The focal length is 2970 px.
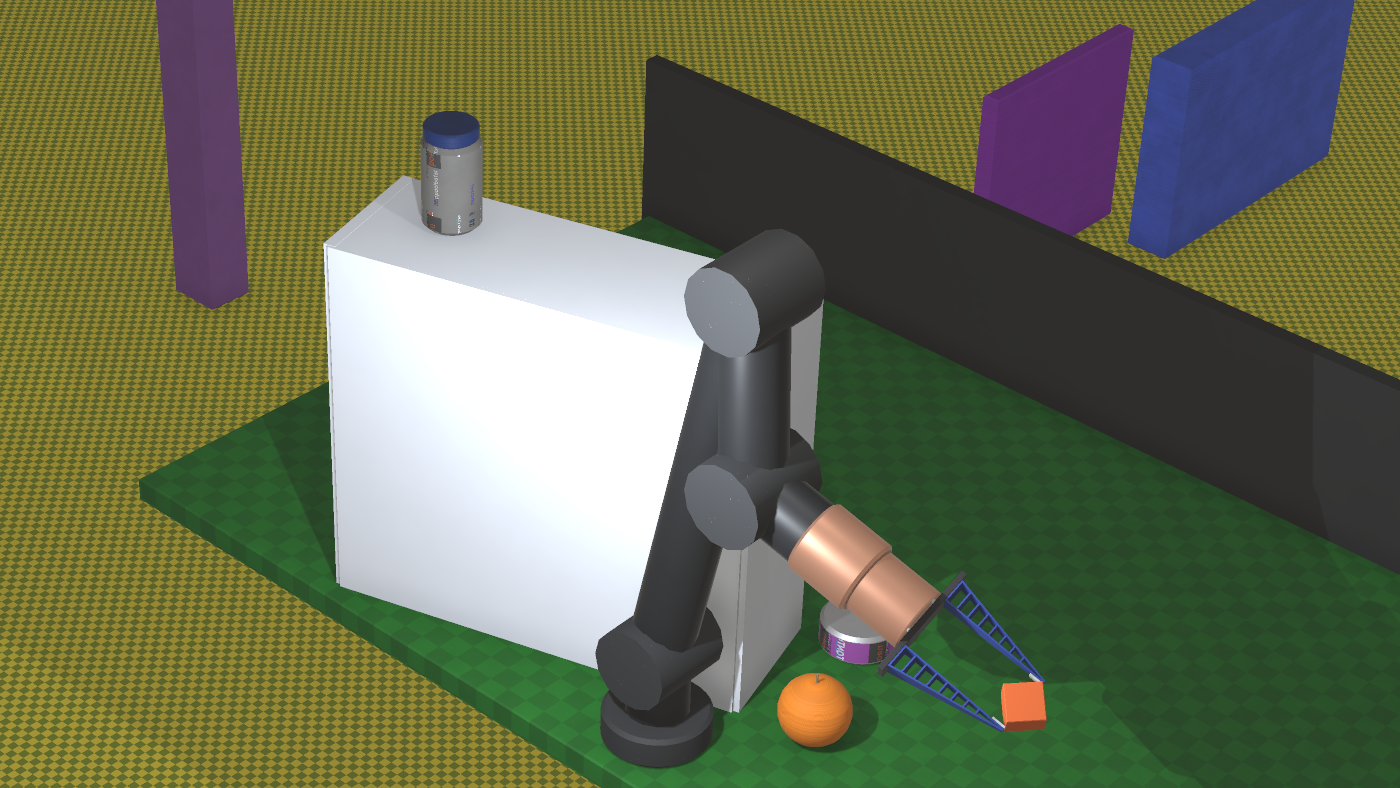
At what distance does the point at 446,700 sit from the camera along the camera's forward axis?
4387mm

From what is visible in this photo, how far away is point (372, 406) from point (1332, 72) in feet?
10.684

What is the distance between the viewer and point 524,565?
3013 millimetres

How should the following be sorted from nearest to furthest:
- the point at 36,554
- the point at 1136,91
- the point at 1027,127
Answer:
the point at 36,554
the point at 1027,127
the point at 1136,91

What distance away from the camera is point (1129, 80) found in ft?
20.239

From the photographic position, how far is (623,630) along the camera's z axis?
2858 millimetres

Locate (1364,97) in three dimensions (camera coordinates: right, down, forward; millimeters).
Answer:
(1375, -613, 6143)

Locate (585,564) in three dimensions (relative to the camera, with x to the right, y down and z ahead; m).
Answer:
(-0.115, 0.171, 2.976)

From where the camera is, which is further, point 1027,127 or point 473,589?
point 1027,127

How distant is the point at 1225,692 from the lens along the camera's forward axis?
3046 mm

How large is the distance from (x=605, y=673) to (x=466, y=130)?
1.792 feet

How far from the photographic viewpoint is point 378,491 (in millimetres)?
3051

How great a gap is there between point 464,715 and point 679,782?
150.2 centimetres

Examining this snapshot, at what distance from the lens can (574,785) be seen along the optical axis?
13.903 ft

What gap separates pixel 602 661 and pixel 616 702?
0.069 metres

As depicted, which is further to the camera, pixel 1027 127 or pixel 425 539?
pixel 1027 127

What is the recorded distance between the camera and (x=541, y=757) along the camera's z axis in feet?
14.064
